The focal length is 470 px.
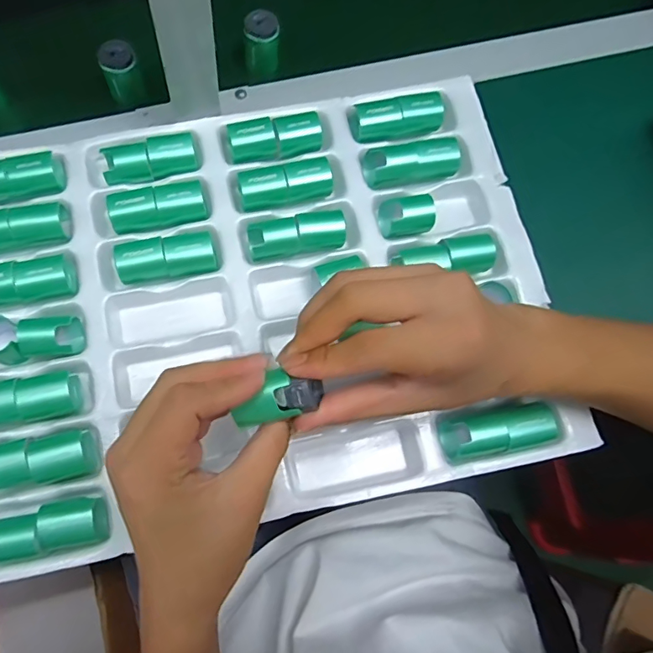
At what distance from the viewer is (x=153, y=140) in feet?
1.150

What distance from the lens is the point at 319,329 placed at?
23.5 centimetres

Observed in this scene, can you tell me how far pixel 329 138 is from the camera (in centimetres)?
39.4

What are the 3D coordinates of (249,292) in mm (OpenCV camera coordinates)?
(-60, -25, 344)

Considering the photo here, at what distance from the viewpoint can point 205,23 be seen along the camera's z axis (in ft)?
1.008

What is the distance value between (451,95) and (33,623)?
1.153 metres

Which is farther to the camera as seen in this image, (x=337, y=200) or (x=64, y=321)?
(x=337, y=200)

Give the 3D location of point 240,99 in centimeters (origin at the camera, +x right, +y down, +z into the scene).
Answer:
(-7.8, -19.5, 40.8)

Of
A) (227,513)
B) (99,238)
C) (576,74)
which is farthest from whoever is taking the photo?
(576,74)

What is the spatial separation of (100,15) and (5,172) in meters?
0.211

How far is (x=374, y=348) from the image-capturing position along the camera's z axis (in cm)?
22.1

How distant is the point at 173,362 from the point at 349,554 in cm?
22.3

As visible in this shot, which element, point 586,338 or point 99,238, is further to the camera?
point 99,238

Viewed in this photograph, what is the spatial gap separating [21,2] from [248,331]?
0.373m

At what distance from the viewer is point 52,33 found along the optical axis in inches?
16.65

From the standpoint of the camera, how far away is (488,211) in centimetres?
39.4

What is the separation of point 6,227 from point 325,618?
15.09 inches

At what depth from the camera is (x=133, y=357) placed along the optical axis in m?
0.330

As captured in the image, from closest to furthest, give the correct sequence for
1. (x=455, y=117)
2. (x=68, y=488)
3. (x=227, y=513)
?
(x=227, y=513) → (x=68, y=488) → (x=455, y=117)

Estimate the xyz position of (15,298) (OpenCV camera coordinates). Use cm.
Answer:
(-22.6, -2.0, 31.1)

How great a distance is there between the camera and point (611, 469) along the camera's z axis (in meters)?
0.816

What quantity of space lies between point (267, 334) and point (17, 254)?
19.7 cm
